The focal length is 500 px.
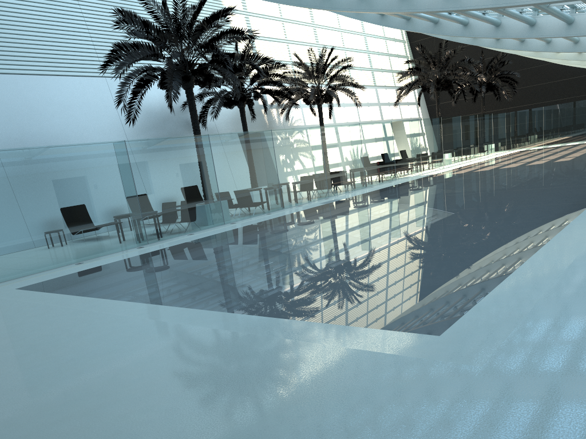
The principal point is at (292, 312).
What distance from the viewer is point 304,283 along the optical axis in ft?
22.6

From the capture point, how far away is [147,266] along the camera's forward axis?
10.1 m

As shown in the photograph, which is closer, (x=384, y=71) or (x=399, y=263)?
(x=399, y=263)

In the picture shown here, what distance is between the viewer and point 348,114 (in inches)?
1259

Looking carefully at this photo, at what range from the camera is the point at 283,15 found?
28.4m

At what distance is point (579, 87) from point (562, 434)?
39.7 meters

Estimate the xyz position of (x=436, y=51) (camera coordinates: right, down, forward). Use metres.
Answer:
(11.21, -20.40, 39.02)

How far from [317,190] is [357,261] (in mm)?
11700

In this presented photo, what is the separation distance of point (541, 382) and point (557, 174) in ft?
50.9

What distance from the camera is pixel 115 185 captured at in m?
12.4

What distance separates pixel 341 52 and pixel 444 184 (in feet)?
62.5

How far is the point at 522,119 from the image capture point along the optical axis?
35665mm

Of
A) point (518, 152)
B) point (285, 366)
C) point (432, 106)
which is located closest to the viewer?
point (285, 366)

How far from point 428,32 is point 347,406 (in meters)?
16.0

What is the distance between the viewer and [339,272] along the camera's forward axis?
23.7 feet

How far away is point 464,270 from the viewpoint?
6.37 meters

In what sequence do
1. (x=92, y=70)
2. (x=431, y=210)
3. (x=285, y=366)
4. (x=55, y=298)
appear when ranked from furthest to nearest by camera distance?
(x=92, y=70)
(x=431, y=210)
(x=55, y=298)
(x=285, y=366)

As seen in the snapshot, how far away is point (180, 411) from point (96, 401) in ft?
2.75

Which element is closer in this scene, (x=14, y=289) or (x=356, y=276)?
(x=356, y=276)

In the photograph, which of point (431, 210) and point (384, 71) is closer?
point (431, 210)

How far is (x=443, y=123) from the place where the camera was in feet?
89.2

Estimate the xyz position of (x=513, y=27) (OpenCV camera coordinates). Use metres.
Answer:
(6.27, -8.14, 14.22)

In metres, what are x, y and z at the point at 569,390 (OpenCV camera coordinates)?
(1.72, 0.48, 3.10)
